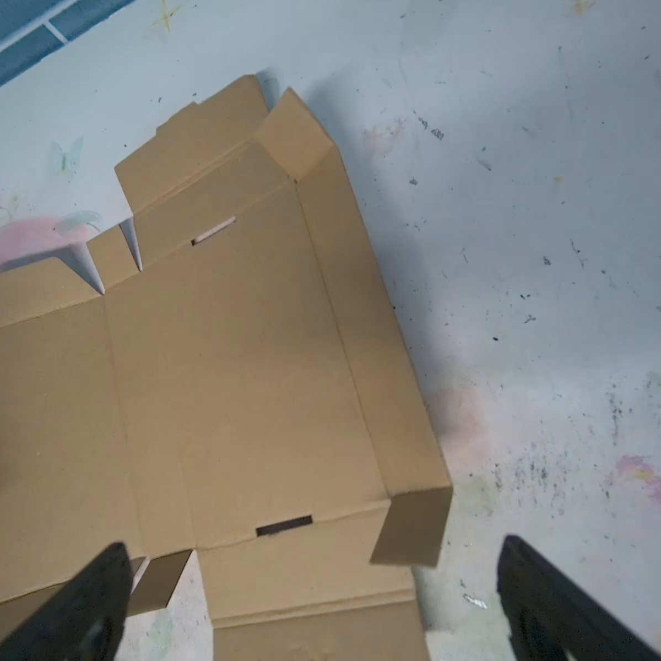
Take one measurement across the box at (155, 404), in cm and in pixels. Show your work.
Real size ≈ 32.5 cm
Endpoints: (154, 137), (156, 608)
Apparent size = √((156 − 154)² + (608 − 137)²) = 471 px
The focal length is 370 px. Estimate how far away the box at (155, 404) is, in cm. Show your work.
Depth = focal length × real size / apparent size = 370 × 32.5 / 471 = 25.5 cm
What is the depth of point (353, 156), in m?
0.256
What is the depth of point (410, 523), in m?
0.189
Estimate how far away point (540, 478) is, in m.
0.200
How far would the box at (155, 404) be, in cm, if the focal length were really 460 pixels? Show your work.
Depth = focal length × real size / apparent size = 460 × 32.5 / 471 = 31.7 cm
